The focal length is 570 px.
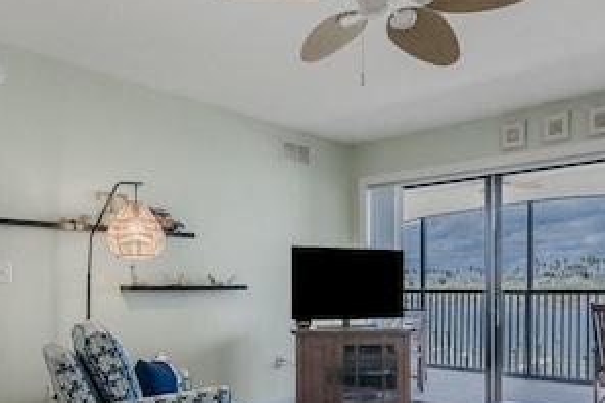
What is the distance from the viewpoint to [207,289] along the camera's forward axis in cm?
432

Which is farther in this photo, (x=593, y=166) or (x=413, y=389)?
(x=413, y=389)

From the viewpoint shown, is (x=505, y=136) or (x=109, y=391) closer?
(x=109, y=391)

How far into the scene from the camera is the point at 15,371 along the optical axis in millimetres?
3498

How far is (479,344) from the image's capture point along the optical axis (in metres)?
5.60

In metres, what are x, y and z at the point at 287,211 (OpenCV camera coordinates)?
(-0.10, 0.12, 4.96)

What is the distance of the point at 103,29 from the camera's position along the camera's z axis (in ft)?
11.1

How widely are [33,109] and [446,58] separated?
2.48m

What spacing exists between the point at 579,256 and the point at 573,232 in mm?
247

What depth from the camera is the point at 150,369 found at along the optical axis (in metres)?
3.17

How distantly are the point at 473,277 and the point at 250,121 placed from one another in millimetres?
2480

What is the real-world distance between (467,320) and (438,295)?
40cm

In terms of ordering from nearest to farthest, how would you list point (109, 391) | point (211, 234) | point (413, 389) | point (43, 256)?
point (109, 391) → point (43, 256) → point (211, 234) → point (413, 389)

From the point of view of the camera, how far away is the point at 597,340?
13.1ft

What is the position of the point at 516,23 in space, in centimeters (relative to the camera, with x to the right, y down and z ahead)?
(111, -89, 297)

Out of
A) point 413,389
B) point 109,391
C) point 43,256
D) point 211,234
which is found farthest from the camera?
point 413,389

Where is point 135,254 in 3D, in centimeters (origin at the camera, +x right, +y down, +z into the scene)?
(-97, 35, 360)

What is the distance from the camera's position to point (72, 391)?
282 centimetres

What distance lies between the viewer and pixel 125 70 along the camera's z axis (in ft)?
13.0

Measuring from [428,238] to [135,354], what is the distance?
3.00 meters

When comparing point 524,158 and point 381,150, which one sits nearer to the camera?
point 524,158

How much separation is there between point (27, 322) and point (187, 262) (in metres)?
1.10

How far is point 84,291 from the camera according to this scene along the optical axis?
3.82m
